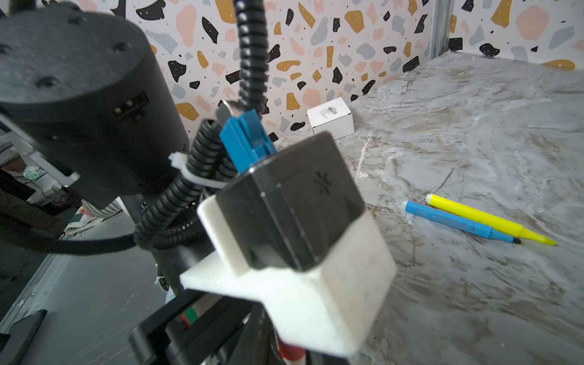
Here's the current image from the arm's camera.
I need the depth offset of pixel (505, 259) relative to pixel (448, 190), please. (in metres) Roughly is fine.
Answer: Depth difference is -0.08 m.
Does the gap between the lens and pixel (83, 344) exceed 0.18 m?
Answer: Yes.
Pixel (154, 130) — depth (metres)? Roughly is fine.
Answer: The camera is 0.09 m from pixel (154, 130).
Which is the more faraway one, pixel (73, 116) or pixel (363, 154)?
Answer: Pixel (363, 154) sits farther back.
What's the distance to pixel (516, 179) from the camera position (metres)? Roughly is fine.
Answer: Its depth is about 0.28 m.
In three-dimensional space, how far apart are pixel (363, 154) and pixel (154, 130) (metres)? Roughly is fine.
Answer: Somewhere around 0.39 m.
